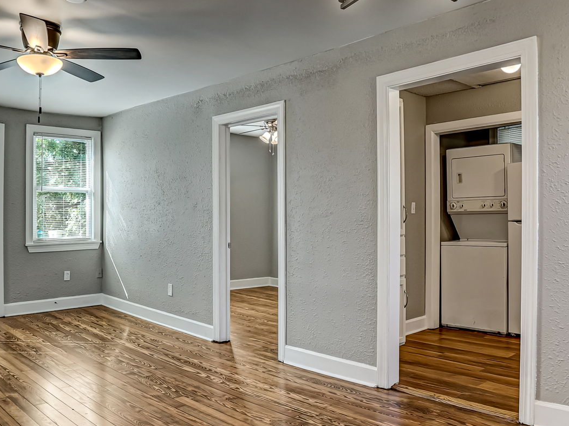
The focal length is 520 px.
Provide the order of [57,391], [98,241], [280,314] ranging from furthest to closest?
[98,241] > [280,314] > [57,391]

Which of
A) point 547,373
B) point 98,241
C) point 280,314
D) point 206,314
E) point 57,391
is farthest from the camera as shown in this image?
point 98,241

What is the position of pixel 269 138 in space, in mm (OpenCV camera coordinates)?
(-247, -1161, 8180)

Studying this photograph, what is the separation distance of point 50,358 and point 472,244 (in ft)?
13.8

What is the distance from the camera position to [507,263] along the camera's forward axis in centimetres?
519

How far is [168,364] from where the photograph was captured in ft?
13.5

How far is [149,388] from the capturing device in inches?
138

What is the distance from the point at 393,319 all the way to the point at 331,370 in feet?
2.14

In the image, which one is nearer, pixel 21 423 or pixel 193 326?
pixel 21 423

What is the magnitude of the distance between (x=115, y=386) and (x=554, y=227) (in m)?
2.97

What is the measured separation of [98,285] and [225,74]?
3.66m

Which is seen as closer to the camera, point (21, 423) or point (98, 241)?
point (21, 423)

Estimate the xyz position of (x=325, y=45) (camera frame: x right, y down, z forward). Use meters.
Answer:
(0.30, -1.24, 3.87)

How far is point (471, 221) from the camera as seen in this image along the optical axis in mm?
5651

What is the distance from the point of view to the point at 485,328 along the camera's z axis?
5271 millimetres

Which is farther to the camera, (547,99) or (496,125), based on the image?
(496,125)

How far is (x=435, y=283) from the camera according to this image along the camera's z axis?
5.55 m

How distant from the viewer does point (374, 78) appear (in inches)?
144

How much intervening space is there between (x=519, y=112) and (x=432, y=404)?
121 inches

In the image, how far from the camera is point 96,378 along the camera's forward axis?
12.2 ft

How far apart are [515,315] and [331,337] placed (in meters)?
2.26

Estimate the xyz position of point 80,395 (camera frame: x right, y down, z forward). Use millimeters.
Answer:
(-1354, 1221, 3355)

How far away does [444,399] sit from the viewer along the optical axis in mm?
3315
